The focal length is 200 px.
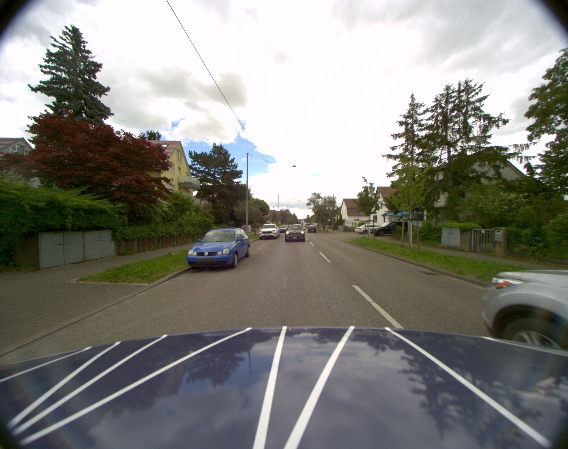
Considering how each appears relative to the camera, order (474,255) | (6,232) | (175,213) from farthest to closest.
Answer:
(175,213) → (474,255) → (6,232)

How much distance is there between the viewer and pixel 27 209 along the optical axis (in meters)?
5.96

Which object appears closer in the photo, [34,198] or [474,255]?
[34,198]

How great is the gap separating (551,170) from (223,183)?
36960 millimetres

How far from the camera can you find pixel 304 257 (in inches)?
389

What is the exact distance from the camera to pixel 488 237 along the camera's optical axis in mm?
11300

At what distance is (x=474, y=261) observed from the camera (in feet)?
26.0

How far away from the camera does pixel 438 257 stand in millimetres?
9065

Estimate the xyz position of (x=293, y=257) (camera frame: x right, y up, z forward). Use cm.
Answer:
(42, -154, 1014)

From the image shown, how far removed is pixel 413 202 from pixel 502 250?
400 cm

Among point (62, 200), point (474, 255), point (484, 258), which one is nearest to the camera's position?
point (62, 200)

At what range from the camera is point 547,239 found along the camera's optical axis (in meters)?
7.59

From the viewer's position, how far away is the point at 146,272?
675cm

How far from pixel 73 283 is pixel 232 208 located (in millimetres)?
29426

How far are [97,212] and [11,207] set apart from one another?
2150mm

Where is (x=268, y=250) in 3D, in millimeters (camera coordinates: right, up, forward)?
(-1091, -1540, 12928)

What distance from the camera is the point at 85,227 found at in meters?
7.54

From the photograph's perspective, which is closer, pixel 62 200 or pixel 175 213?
pixel 62 200

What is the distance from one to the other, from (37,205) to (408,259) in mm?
13796

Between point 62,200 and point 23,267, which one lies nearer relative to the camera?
point 23,267

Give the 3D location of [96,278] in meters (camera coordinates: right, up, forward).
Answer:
(-5.72, -1.57, 6.04)

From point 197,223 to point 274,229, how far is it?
788cm

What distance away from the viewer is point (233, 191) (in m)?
35.9
